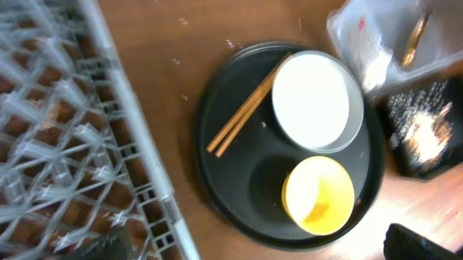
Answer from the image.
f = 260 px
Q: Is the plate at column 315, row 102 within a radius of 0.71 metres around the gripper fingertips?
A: yes
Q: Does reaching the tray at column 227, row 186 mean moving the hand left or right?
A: Confirmed: left.
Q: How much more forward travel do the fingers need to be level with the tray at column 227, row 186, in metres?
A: About 0.275 metres, forward only.
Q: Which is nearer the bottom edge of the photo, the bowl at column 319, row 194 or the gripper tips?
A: The gripper tips are nearer the bottom of the photo than the bowl at column 319, row 194.
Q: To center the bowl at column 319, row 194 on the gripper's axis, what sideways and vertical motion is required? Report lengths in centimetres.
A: It's 10.4 centimetres to the right and 20.8 centimetres down in the gripper's frame.
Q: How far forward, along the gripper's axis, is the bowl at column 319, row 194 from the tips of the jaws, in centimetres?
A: 30.9 centimetres in the pointing direction.
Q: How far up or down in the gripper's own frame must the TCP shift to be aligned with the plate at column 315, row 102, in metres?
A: The gripper should go 0.071 metres down.
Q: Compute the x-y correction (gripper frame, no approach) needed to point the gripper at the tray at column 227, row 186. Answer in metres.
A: To line the gripper up with the tray at column 227, row 186 in its own frame, it should move 0.052 metres to the left and 0.168 metres down.
